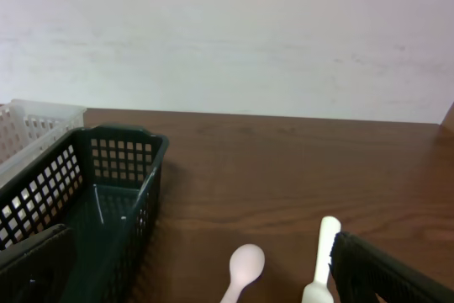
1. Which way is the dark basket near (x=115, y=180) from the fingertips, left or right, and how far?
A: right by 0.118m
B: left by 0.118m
B
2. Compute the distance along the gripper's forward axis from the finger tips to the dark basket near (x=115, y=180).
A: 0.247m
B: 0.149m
A
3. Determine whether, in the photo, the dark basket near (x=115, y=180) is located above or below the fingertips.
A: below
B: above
B
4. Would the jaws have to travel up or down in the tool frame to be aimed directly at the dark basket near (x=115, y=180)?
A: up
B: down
B
